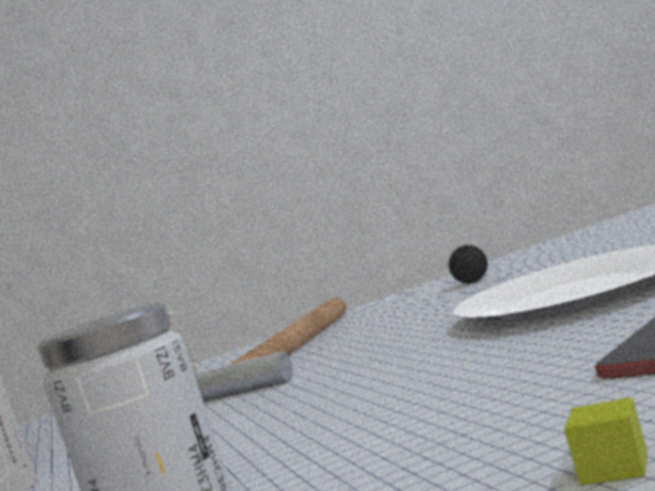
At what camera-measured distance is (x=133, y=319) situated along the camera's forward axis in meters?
0.439

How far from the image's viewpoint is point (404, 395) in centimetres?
59.0

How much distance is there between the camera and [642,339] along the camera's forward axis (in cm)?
51.5

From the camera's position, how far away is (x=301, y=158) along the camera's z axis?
292.2cm

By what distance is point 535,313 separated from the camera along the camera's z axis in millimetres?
698

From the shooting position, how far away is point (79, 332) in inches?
16.99

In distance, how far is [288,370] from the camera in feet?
2.514
